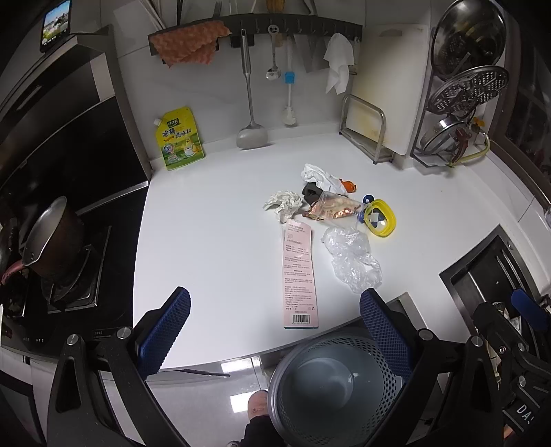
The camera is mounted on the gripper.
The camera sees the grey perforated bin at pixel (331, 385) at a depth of 458mm.
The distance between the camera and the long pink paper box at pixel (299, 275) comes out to 343mm.
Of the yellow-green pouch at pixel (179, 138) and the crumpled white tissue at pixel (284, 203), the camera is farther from the yellow-green pouch.
